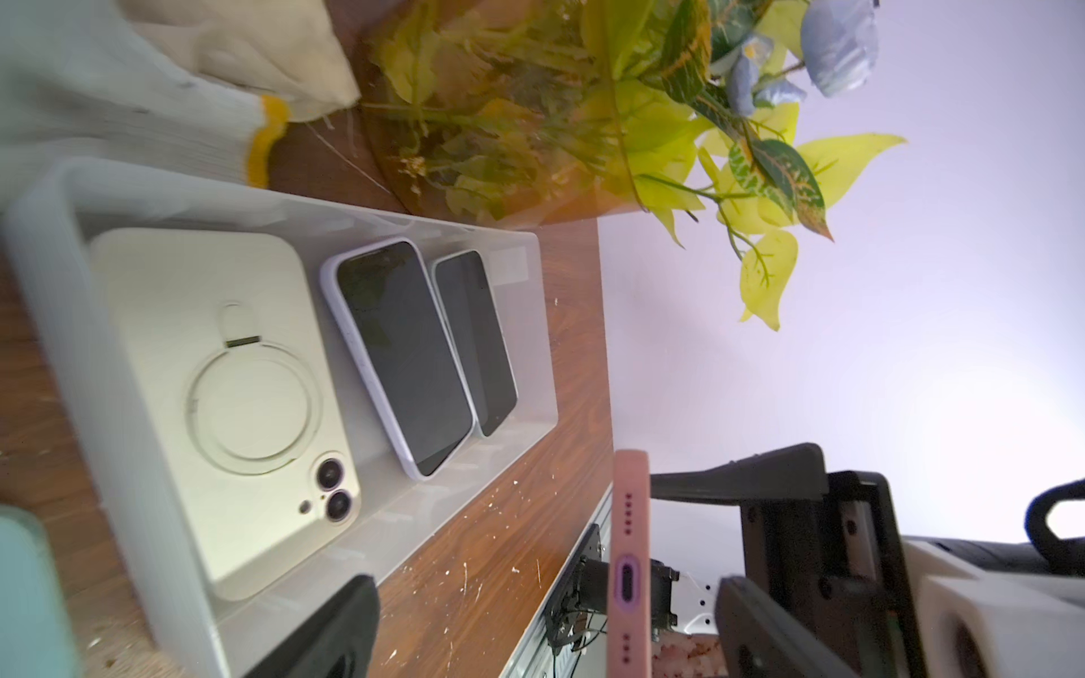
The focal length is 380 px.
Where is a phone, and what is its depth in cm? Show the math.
Pixel: (374, 281)
Endpoints: (362, 247), (441, 465)
Span in the image = sqrt((441 - 362)^2 + (465 - 247)^2) = 232 px
Real span ≈ 15.4 cm
Depth = focal length * real span / span in the image = 380 * 15.4 / 232 = 25.2 cm
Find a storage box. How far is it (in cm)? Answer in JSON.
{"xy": [92, 196], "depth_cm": 13.3}
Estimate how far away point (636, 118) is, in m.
0.229
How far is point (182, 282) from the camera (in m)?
0.162
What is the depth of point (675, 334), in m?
0.727
